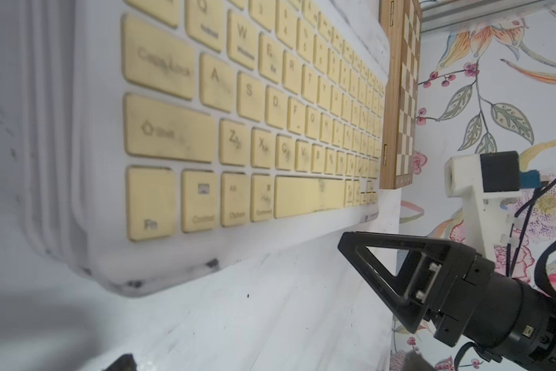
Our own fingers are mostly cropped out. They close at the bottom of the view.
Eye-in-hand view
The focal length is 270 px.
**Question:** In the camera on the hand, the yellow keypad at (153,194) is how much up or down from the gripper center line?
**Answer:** up: 6.1 centimeters

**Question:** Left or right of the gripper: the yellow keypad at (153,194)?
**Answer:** left

